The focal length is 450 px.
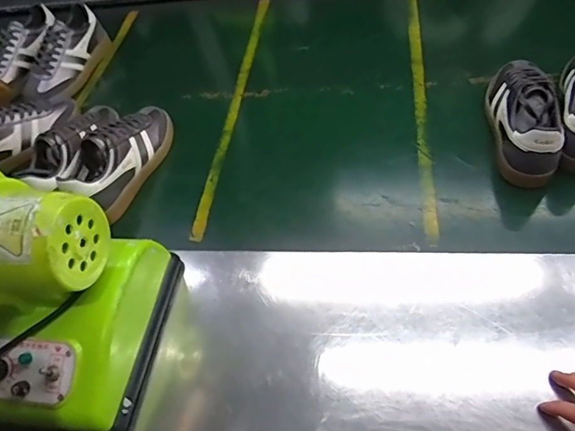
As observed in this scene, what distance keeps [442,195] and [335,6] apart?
728 mm

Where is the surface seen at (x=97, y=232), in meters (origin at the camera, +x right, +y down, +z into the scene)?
(-0.205, 0.019, 0.499)

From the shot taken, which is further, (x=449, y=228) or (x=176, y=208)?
(x=176, y=208)

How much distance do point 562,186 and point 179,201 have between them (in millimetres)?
617

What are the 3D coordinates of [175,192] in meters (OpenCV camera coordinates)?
(-0.198, -0.041, 0.809)

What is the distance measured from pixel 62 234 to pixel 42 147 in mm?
385

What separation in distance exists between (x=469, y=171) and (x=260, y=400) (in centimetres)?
45.1

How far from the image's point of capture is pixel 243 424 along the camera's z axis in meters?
0.499

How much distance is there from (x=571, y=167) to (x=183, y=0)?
3.246 feet

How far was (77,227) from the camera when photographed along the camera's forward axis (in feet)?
1.524

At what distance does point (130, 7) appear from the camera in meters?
1.174

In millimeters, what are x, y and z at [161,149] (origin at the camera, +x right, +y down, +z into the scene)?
(-219, -115, 799)

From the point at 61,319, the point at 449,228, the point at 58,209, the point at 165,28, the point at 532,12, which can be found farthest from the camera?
the point at 165,28

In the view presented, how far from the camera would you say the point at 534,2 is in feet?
3.243

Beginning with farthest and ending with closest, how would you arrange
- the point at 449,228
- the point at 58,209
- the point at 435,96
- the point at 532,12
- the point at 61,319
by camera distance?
the point at 532,12 > the point at 435,96 > the point at 449,228 > the point at 61,319 > the point at 58,209

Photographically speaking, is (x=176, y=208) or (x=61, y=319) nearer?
(x=61, y=319)

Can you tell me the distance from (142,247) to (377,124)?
1.416ft

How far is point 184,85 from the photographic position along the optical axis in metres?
1.301

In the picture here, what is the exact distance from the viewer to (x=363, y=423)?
1.548ft

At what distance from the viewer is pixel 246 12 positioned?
45.72 inches

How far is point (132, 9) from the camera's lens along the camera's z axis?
1.176 meters

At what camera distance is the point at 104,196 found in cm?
71.5

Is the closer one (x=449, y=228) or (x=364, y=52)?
(x=449, y=228)
